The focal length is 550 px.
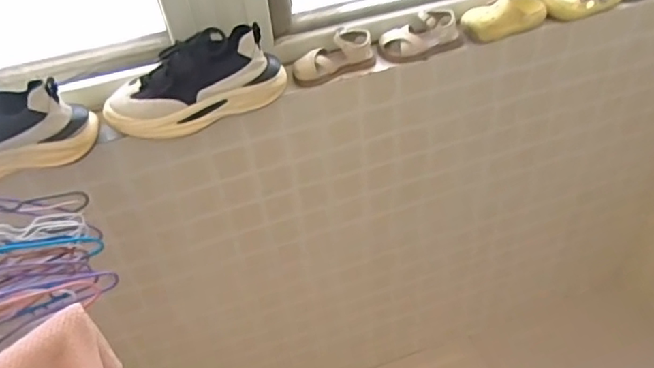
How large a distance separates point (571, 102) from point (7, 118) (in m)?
1.14

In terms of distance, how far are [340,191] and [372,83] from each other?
0.842ft

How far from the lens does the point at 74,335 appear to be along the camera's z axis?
69.5 cm

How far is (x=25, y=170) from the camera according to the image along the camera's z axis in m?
0.89

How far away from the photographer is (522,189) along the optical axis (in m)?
1.39

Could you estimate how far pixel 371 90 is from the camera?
1.03 m

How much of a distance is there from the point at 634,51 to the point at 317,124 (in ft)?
2.54

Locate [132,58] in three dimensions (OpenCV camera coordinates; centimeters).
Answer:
(-33.8, -21.7, 95.3)

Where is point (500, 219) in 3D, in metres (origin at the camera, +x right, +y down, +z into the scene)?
(0.461, 0.095, 1.456)

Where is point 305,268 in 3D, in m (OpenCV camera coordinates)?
(-0.051, 0.199, 1.298)

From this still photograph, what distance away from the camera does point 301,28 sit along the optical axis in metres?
1.02

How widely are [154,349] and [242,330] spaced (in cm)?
21.6

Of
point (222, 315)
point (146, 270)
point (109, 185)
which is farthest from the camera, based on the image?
point (222, 315)

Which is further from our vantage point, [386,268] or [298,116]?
[386,268]

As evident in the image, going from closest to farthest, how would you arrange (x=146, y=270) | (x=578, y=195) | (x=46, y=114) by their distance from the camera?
(x=46, y=114), (x=146, y=270), (x=578, y=195)

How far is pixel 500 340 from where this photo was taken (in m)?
1.61

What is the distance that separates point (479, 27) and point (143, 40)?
607 millimetres

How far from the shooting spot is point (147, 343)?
1.26 metres

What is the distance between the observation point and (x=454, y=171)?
125.4 cm

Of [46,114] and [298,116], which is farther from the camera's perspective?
[298,116]

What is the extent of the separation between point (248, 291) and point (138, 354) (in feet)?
0.95

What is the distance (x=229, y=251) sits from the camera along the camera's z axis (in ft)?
3.90
